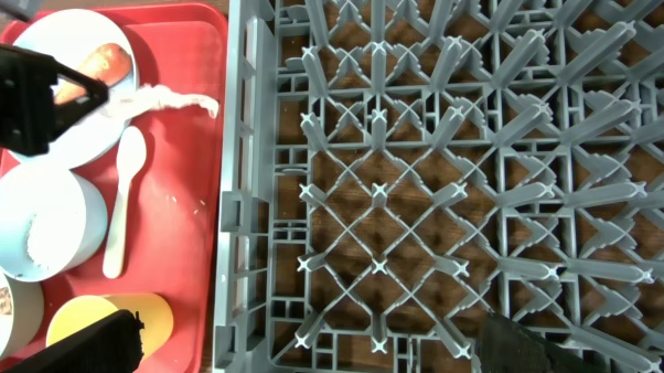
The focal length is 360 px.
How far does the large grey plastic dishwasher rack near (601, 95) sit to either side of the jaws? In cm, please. right 24.3cm
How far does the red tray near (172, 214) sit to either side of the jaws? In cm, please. left 14.1cm
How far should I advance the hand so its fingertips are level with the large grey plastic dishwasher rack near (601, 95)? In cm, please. 23.4cm
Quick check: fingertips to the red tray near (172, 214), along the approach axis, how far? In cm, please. 25.6cm
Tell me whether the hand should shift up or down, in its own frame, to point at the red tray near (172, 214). down
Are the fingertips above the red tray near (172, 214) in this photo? no
